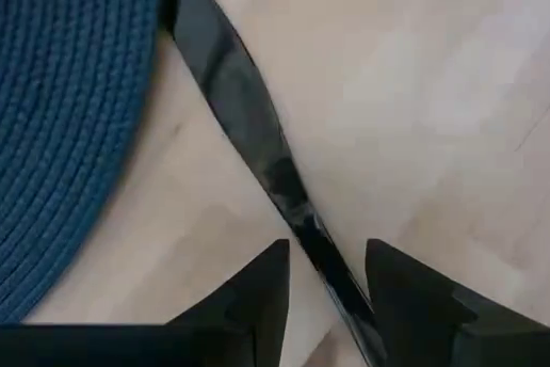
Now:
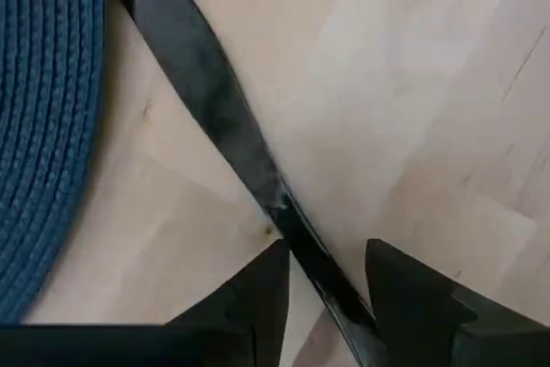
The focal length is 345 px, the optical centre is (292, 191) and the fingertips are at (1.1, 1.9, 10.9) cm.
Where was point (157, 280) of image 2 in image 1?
[168, 289]
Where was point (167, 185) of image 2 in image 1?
[190, 202]
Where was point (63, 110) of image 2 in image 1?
[98, 119]
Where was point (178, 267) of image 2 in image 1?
[191, 279]
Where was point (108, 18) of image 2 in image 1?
[157, 43]
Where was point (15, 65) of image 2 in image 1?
[55, 69]
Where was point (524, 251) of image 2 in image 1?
[511, 298]
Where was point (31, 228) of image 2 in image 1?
[49, 227]
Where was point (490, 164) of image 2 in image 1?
[492, 216]
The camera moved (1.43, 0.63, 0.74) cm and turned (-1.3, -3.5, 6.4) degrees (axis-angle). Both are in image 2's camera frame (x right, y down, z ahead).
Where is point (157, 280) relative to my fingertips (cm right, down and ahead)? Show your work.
In image 1: (168, 289)
Lens distortion: small
Corrected for the turn = (168, 289) rotated by (1.3, 3.5, -6.4) degrees = (203, 291)
Parallax in x = 203 - 157 = 46 px
Pixels from centre = 203 - 292 = -89 px
Depth = (focal length · move right - pixels from centre · move ahead) / parallax = (345 · 1.43 - (-89) · 0.74) / 46 = (493.35 - (-65.86)) / 46 = 559.21 / 46 = 12.2 cm
Right of the camera = (x - centre x) · depth / focal length = (157 - 292) · 12.2 / 345 = -4.8 cm
Down from the camera = (y - centre y) · depth / focal length = (280 - 191) · 12.2 / 345 = 3.1 cm
From the fingertips = (right, down, depth) - fingertips = (-4.8, 3.1, 12.2) - (1.1, 1.9, 10.9) = (-5.9, 1.2, 1.3) cm
If I closed now, would that point be between the fingertips? no
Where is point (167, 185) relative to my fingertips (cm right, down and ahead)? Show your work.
In image 1: (190, 202)
Lens distortion: small
Corrected for the turn = (190, 202) rotated by (1.3, 3.5, -6.4) degrees = (214, 204)
Parallax in x = 214 - 167 = 47 px
Pixels from centre = 214 - 292 = -78 px
Depth = (focal length · move right - pixels from centre · move ahead) / parallax = (345 · 1.43 - (-78) · 0.74) / 47 = (493.35 - (-57.72)) / 47 = 551.07 / 47 = 11.7 cm
Right of the camera = (x - centre x) · depth / focal length = (167 - 292) · 11.7 / 345 = -4.2 cm
Down from the camera = (y - centre y) · depth / focal length = (185 - 191) · 11.7 / 345 = -0.2 cm
From the fingertips = (right, down, depth) - fingertips = (-4.2, -0.2, 11.7) - (1.1, 1.9, 10.9) = (-5.3, -2.1, 0.8) cm
If I closed now, would that point be between the fingertips? no
